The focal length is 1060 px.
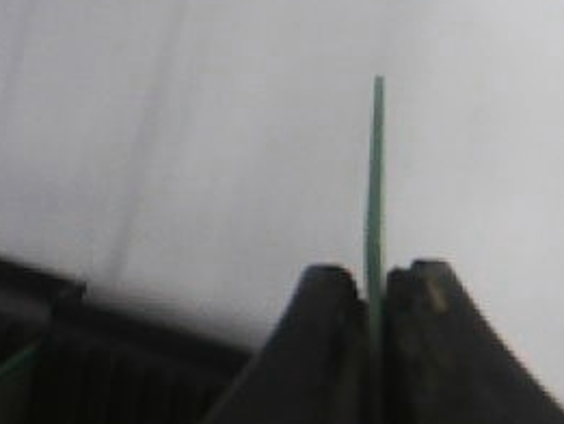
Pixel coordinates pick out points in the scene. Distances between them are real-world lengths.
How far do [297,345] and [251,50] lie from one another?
229mm

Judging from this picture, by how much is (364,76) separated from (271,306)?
7.0 centimetres

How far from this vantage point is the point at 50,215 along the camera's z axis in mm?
346

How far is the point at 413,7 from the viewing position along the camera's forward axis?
29.3 centimetres

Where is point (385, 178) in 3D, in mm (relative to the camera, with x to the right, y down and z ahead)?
(29, -9, 295)

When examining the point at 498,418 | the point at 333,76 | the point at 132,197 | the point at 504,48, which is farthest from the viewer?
the point at 132,197

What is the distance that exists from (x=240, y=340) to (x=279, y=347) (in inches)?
8.58

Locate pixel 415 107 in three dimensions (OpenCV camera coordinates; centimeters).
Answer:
(3.7, -2.9, 29.1)

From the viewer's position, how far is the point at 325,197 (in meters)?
0.303

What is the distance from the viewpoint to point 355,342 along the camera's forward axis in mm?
97

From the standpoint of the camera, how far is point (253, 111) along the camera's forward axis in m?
0.315

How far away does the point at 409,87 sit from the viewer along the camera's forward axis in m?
0.293

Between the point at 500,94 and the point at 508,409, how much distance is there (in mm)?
207

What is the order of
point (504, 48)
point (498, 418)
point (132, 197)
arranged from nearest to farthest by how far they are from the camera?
point (498, 418), point (504, 48), point (132, 197)

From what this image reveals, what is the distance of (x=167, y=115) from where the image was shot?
0.329 metres

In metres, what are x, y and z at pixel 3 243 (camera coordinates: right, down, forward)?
(-0.089, 0.009, 0.354)

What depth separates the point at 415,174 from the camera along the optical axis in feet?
0.953

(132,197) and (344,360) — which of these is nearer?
(344,360)

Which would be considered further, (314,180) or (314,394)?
(314,180)

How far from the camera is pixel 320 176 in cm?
30.4

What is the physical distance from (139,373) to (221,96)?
8.5cm

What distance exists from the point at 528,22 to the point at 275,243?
0.095 meters

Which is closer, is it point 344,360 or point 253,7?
point 344,360
